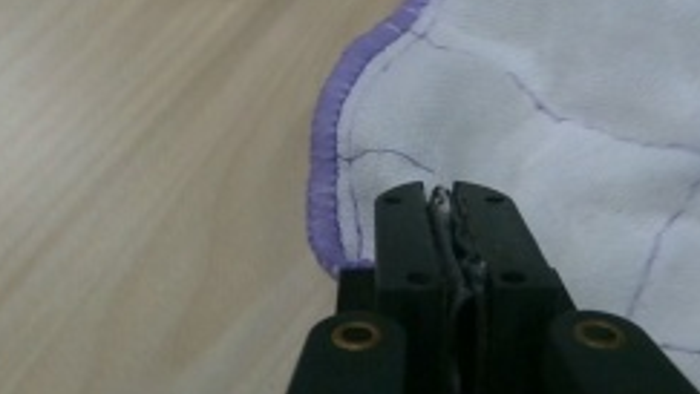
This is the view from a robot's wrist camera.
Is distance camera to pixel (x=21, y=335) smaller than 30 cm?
yes
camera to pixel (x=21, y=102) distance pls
19.3 cm.
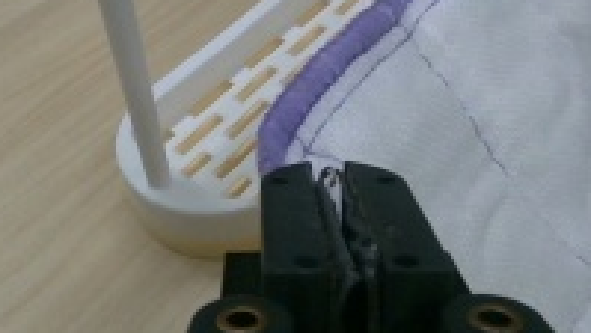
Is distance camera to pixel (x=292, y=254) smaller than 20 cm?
yes
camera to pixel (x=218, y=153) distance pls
22.2 cm.
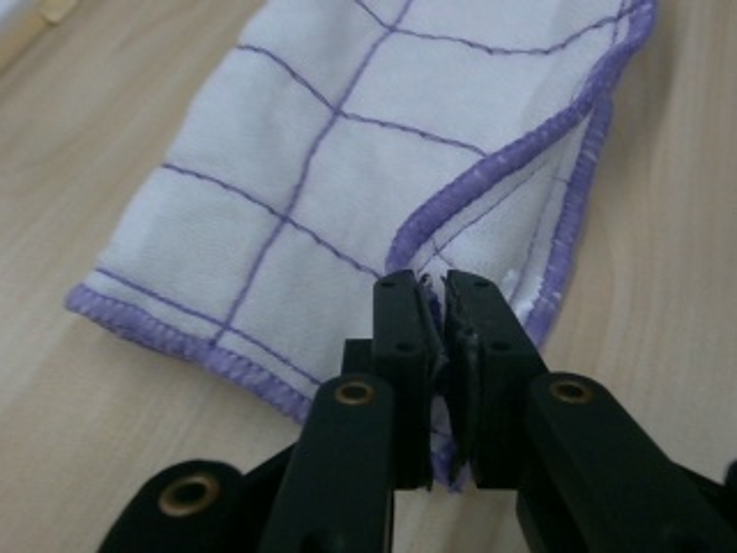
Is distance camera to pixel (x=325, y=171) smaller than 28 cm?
yes
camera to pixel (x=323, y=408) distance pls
6.5 cm.
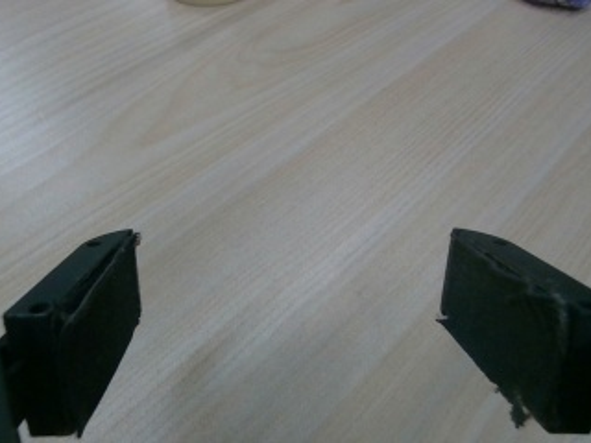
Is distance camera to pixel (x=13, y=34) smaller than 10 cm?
no
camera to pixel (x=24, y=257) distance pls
14.2 cm.
